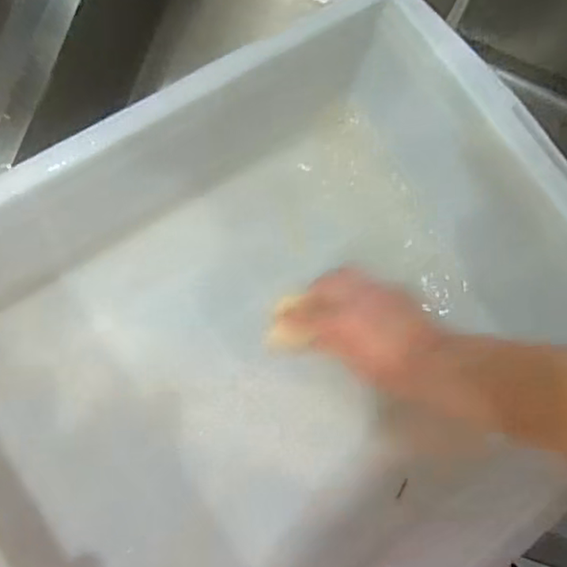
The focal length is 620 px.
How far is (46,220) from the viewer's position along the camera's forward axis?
1.451ft

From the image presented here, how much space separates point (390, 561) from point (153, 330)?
0.270 meters

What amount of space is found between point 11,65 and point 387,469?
0.480 m

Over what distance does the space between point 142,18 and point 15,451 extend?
1.804 ft

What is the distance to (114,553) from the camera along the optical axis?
485 millimetres

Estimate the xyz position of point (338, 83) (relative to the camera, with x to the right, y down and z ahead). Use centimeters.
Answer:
(5.1, -18.7, 59.6)

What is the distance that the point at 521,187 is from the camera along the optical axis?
47.9cm

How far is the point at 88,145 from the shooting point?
424mm

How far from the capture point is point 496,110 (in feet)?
1.566

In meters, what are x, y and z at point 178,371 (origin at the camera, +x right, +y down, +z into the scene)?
(-0.091, 0.077, 0.533)

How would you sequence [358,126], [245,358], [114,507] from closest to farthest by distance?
[114,507], [245,358], [358,126]

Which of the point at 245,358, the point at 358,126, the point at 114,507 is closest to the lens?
the point at 114,507

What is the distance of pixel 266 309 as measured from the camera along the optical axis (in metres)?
0.554

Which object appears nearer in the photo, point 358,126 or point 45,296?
point 45,296

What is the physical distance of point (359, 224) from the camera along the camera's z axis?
60.4 centimetres

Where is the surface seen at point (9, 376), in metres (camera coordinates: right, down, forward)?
(-0.225, 0.078, 0.502)

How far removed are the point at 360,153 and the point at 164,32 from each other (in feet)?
1.268

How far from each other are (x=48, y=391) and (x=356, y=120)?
1.226ft

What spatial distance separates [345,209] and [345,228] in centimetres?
1.9

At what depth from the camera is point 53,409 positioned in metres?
0.506

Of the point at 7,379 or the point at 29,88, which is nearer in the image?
the point at 7,379

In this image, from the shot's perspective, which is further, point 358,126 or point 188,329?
point 358,126

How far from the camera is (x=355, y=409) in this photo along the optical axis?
0.523 m
